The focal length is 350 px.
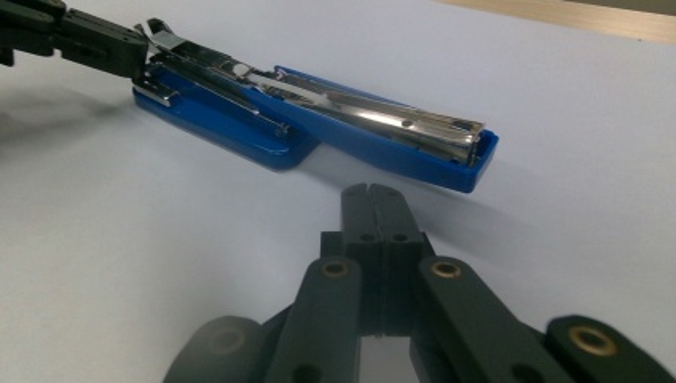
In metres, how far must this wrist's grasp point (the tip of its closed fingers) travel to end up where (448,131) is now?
0.042

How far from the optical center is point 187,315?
0.128m

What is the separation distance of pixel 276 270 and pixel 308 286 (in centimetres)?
7.7

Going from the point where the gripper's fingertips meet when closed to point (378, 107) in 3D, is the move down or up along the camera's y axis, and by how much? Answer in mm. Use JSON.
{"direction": "up", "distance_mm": 40}

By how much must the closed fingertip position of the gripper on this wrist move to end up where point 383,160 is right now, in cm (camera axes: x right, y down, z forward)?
(0.9, -1.9, 2.5)

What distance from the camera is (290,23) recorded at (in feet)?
0.911

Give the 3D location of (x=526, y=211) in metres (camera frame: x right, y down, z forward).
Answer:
(0.080, 0.009, 0.145)

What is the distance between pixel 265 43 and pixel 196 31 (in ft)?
0.227

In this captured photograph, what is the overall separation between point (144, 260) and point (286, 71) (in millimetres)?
107

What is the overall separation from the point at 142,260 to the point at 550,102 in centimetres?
21.8

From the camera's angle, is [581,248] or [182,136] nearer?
[581,248]

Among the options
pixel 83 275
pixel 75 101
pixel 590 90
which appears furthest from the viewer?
pixel 75 101

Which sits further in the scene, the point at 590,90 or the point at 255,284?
the point at 590,90

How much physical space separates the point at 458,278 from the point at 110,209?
6.47 inches

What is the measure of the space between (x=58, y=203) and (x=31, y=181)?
2.9cm

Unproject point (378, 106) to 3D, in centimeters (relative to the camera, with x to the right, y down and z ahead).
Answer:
(1.7, -3.4, 14.1)

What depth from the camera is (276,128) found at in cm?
16.8

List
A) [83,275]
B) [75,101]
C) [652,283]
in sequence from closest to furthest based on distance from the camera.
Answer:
[652,283]
[83,275]
[75,101]

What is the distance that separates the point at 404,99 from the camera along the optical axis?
0.202 metres

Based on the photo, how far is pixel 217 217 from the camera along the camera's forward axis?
15.6cm

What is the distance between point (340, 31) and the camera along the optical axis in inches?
10.35

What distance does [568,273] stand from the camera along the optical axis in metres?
0.126

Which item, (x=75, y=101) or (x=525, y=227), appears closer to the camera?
(x=525, y=227)

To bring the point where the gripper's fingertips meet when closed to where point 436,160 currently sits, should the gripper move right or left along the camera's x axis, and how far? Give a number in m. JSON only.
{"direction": "right", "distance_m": 0.026}

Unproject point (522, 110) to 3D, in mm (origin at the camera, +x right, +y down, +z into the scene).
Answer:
(100, -43, 187)

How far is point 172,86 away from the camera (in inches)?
7.97

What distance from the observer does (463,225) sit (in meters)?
0.143
